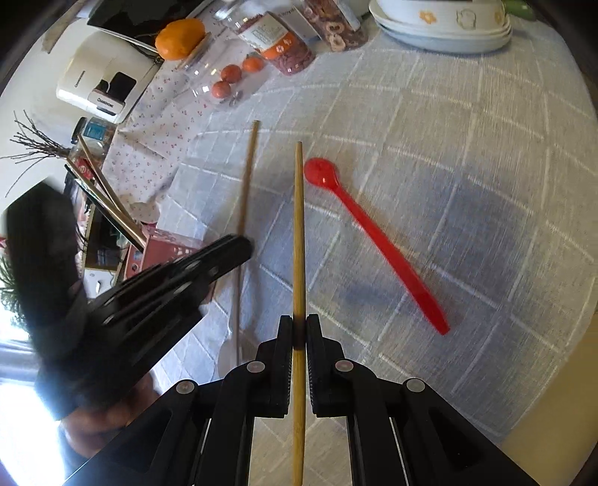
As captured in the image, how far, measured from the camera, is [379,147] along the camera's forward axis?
168 millimetres

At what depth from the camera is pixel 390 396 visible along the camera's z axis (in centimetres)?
6.5

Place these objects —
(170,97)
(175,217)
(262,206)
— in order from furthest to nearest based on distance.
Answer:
1. (170,97)
2. (175,217)
3. (262,206)

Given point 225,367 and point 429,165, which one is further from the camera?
point 225,367

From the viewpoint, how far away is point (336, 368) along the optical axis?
75 mm

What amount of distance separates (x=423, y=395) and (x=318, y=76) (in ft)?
1.039

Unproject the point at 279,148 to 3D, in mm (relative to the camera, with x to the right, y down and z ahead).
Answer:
(-24, -127, 235)

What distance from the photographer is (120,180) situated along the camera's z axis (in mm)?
552

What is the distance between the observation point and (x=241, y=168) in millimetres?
268

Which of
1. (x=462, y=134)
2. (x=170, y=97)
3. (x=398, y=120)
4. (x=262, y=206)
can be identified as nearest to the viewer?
(x=462, y=134)

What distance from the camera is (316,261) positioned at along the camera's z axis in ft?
0.631

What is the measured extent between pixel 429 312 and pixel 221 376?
238 millimetres

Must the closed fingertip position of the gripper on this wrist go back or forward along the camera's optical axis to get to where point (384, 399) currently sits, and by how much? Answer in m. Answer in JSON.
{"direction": "back", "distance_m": 0.066}

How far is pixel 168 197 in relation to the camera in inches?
15.92

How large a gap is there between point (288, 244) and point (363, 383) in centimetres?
15.8

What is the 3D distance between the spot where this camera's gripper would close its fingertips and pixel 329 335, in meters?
0.057

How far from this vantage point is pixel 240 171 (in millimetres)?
268

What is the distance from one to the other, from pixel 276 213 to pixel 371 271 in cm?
11.2

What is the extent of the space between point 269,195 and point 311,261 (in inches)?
3.53

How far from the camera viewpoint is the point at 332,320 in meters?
0.177

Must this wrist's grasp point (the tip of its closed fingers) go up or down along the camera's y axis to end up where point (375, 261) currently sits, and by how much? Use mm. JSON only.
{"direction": "up", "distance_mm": 38}

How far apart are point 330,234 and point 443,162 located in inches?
4.36

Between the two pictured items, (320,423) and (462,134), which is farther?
(320,423)

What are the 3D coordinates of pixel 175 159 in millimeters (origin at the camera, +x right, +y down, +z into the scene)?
(-378, -313, 570)

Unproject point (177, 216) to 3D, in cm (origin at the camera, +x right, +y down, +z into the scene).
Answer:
(-21.6, -8.2, 35.8)

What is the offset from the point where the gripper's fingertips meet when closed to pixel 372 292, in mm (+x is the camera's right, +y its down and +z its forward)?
(51, -15, 33)
